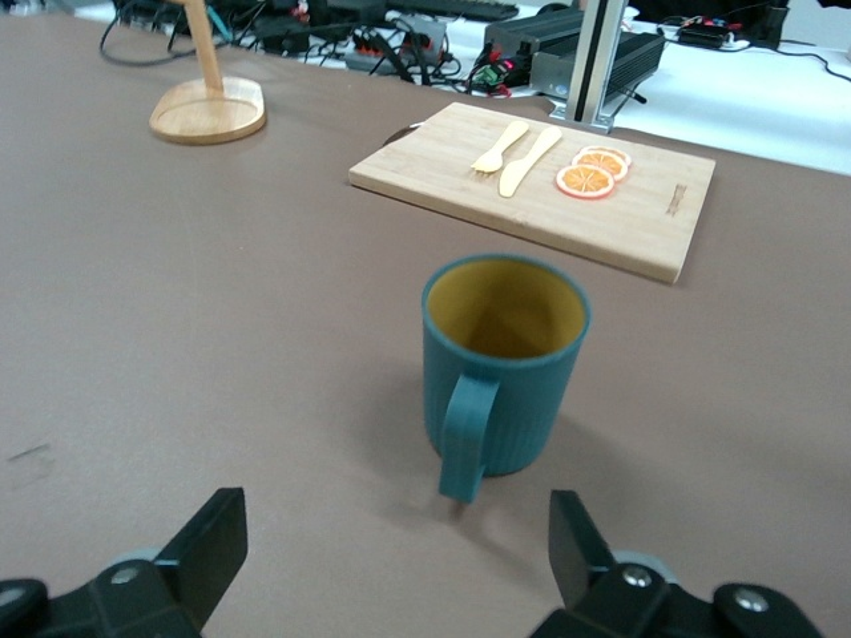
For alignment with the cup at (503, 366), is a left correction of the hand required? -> No
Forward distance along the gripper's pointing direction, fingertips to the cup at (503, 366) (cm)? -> 6.5
